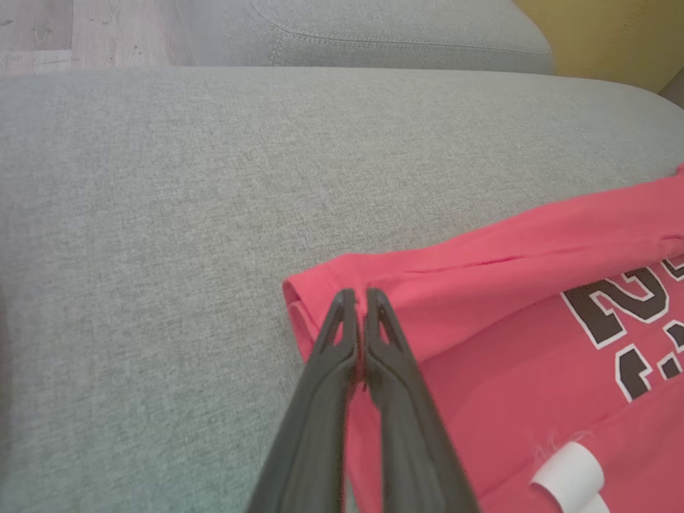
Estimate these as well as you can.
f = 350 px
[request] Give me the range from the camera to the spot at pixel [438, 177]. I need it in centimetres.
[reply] 22.2 centimetres.
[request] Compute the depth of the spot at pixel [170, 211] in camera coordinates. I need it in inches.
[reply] 6.7 inches.
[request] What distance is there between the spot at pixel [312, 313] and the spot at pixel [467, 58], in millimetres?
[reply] 532 millimetres.
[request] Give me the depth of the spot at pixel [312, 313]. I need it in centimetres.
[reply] 12.7 centimetres.
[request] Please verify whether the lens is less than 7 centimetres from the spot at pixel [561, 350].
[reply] Nope.
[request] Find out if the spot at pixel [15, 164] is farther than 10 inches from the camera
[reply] Nope.
